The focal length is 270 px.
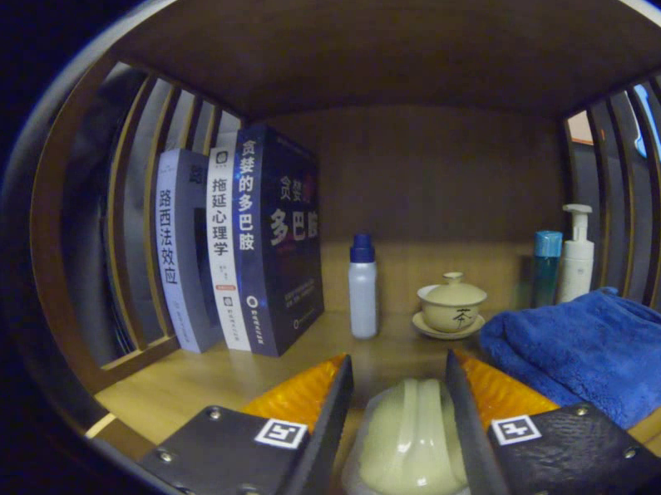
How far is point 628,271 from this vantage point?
0.535 ft

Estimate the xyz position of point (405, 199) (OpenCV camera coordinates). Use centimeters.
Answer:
(10.2, -7.8, 36.6)

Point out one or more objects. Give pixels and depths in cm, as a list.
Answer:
- white pump bottle (577, 254): 23.2 cm
- folded blue towel (590, 350): 10.5 cm
- blue cap (362, 249): 29.6 cm
- saucer (449, 334): 25.8 cm
- teal bottle (547, 267): 25.2 cm

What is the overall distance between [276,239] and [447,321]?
204 mm

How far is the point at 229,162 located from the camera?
0.844ft

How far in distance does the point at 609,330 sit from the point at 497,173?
0.295m

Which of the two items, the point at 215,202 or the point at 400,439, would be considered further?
the point at 215,202

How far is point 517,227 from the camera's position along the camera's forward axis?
1.077 ft

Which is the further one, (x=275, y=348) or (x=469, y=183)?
(x=469, y=183)

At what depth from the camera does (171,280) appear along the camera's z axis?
258 millimetres

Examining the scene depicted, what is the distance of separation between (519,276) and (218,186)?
1.384 ft

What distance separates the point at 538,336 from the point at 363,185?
31.1cm

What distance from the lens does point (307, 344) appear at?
0.299 meters

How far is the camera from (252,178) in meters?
0.251

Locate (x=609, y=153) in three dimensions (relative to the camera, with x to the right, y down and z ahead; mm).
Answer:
(342, -151, 187)

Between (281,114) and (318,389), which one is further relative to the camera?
(281,114)

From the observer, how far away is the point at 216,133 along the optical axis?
0.342 m

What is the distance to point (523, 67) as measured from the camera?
0.605 feet
